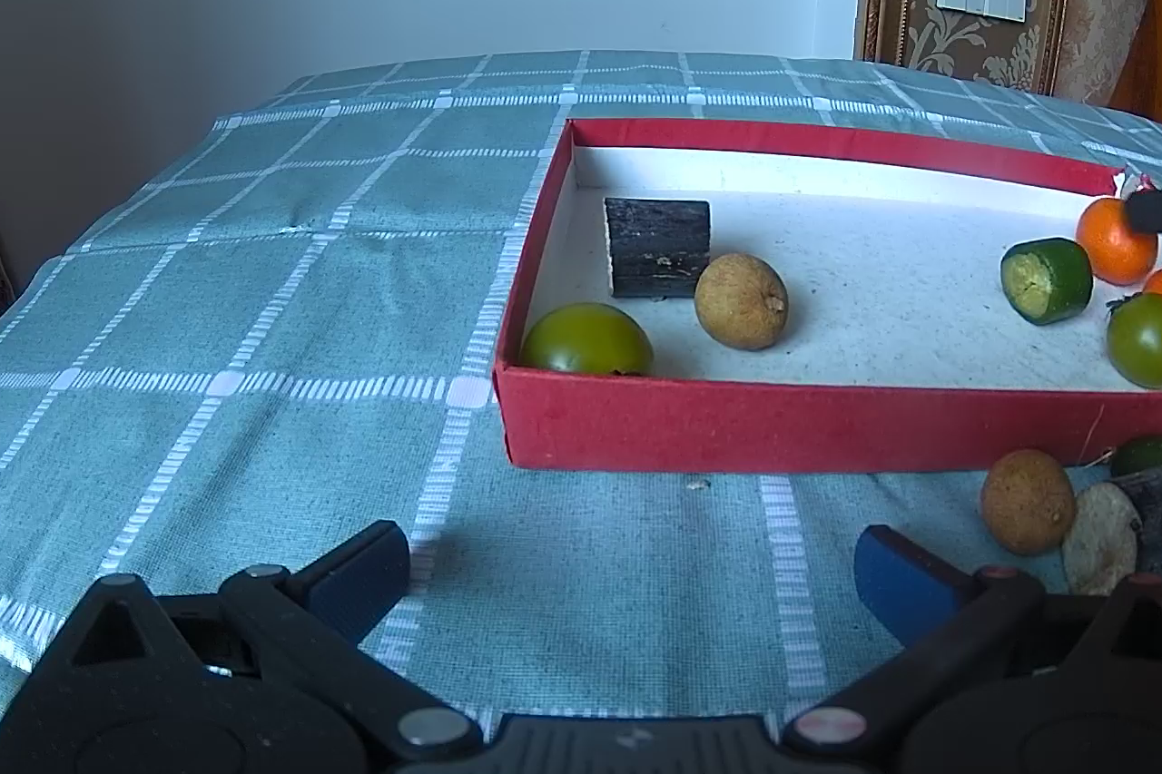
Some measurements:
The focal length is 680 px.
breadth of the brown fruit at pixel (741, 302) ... 1.1 inches
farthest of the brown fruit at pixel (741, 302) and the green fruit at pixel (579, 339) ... the brown fruit
